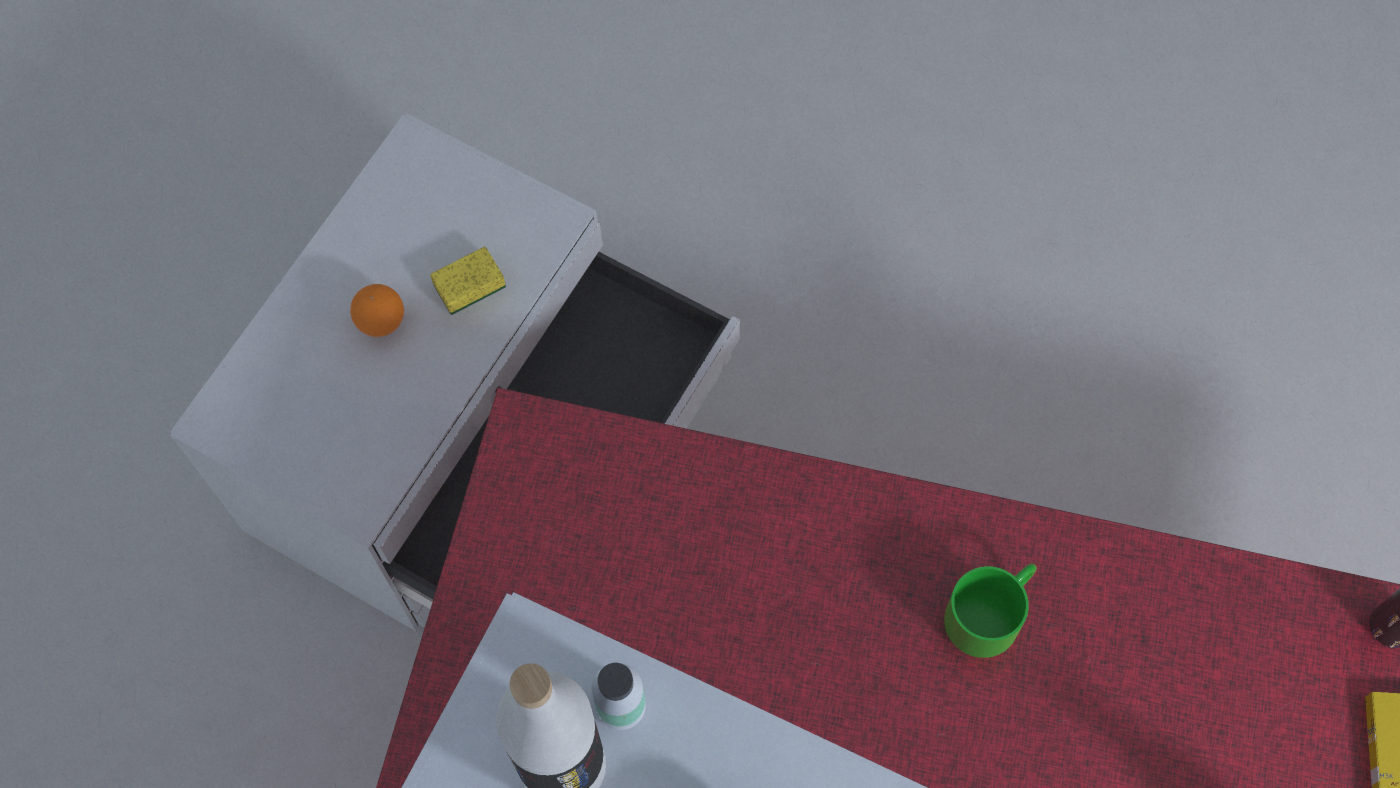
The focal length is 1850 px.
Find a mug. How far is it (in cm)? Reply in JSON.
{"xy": [987, 610], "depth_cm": 216.8}
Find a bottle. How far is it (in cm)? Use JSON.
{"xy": [618, 696], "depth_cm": 156.0}
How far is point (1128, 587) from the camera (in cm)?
218.0
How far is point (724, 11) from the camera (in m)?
3.209
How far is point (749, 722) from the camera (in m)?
1.646
